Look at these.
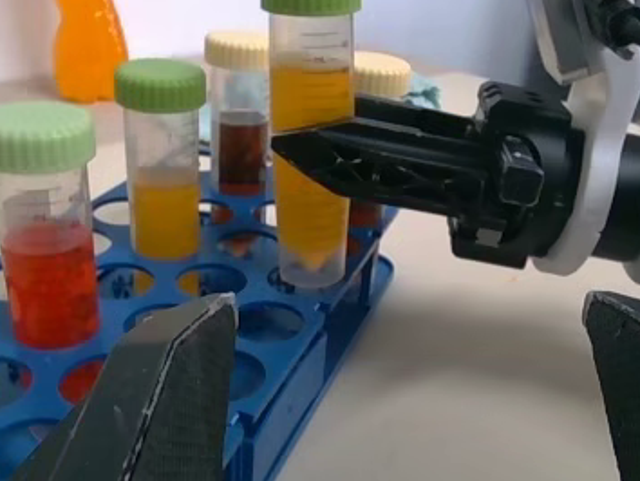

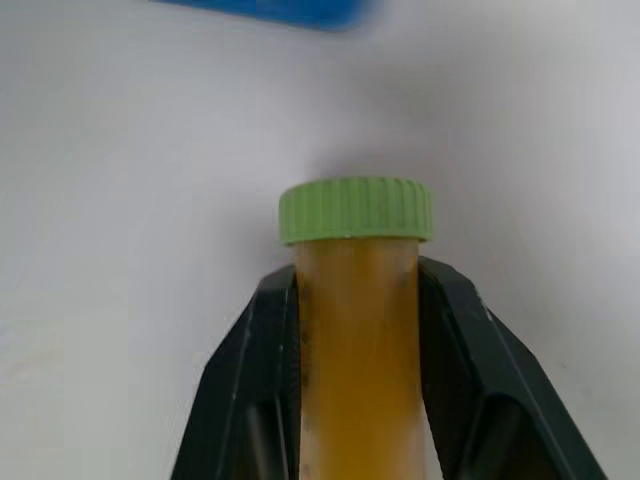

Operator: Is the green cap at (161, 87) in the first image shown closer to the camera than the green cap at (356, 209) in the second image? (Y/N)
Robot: N
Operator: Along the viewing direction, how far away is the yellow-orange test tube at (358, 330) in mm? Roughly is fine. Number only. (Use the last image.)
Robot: 77
